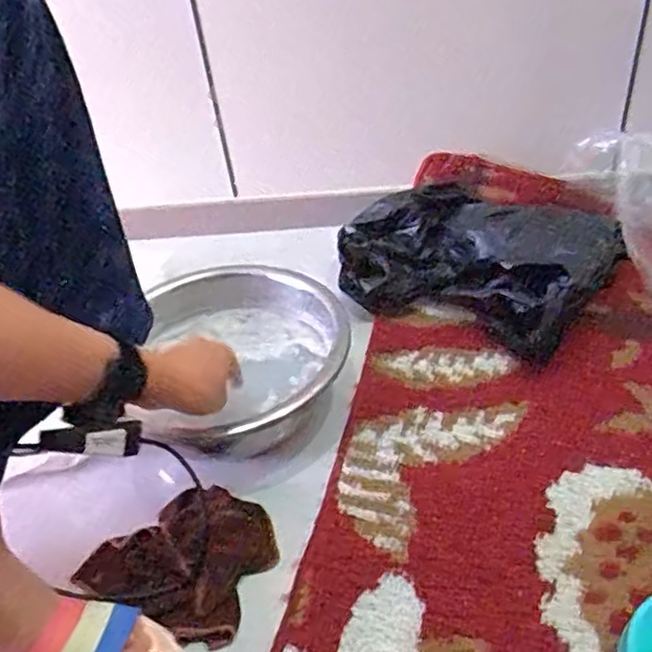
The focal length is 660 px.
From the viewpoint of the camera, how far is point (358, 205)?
3.370 feet

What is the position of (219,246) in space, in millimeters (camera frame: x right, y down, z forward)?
(-170, -127, 1089)

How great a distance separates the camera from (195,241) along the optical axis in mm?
1094

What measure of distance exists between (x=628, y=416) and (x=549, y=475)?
0.437 feet

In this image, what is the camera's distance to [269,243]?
3.527 ft

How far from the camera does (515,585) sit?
0.58 m

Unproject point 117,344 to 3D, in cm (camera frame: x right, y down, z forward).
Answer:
(-15.4, 1.5, 50.3)

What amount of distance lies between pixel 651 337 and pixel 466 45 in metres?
0.56

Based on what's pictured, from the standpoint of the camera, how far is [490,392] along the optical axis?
2.526 feet

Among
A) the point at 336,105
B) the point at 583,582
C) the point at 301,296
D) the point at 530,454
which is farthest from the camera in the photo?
the point at 336,105

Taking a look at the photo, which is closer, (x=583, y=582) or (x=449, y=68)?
(x=583, y=582)

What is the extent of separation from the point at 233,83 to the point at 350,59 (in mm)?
277

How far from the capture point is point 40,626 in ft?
1.72

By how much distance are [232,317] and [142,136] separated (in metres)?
0.37

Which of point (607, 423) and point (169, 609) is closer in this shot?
point (169, 609)

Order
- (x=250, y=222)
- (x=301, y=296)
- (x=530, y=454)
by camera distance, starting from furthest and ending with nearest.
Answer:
(x=250, y=222)
(x=301, y=296)
(x=530, y=454)

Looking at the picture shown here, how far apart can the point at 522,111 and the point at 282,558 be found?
0.83 metres

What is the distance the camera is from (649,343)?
80.0 cm

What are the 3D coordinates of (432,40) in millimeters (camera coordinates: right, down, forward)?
(178, -470, 1106)

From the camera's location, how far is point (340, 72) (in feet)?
4.17

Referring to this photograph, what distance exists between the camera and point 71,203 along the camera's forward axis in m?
0.50

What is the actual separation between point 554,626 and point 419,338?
1.362 feet

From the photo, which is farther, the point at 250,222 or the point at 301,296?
the point at 250,222
